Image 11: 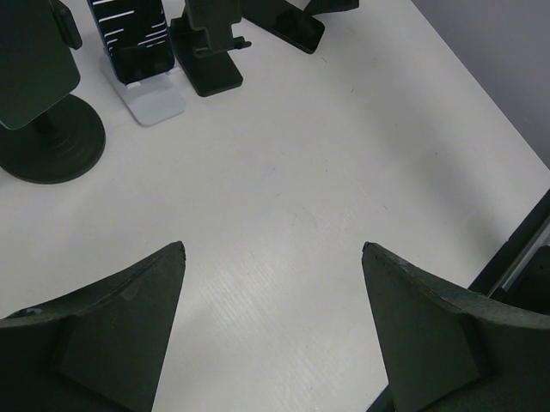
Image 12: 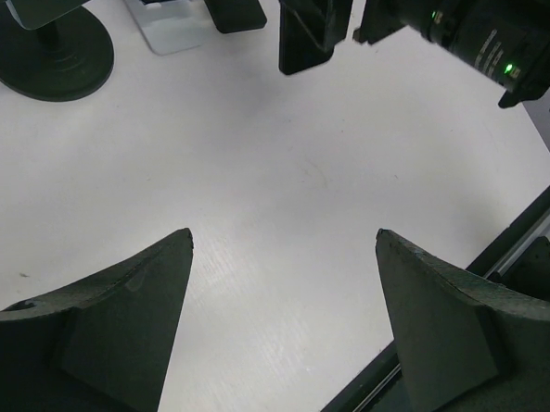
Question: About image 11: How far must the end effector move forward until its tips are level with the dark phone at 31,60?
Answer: About 0.142 meters

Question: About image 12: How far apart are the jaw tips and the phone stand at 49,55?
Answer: About 0.334 meters

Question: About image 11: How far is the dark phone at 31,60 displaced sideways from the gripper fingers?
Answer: 0.167 meters left

